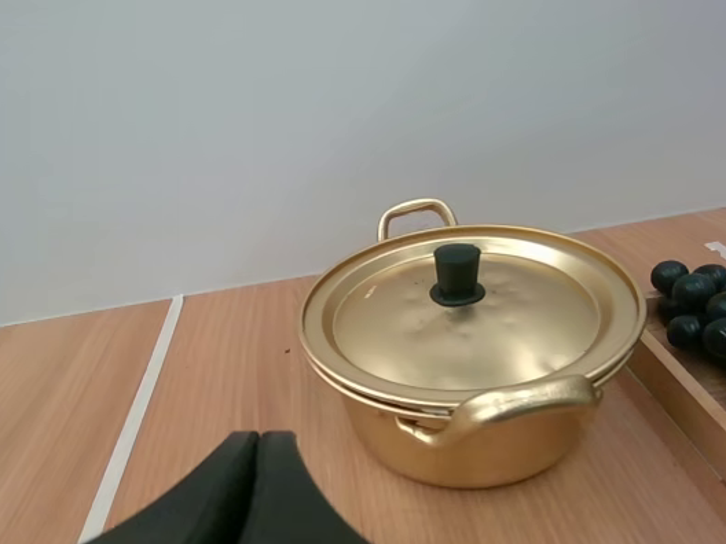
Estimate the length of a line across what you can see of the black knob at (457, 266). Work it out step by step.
Real size ≈ 3.2 cm
Edge pixels: (457, 243), (457, 307)
Size in pixels = 307 - 243 = 64 px
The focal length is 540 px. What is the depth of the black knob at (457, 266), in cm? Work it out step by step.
Distance from the camera = focal length · real size / size in pixels = 540 · 3.2 / 64 = 27.0 cm
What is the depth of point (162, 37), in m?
0.387
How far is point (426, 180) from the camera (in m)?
0.453
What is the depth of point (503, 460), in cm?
24.4
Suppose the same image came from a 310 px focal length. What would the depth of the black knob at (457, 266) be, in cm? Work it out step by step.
Distance from the camera = focal length · real size / size in pixels = 310 · 3.2 / 64 = 15.5 cm
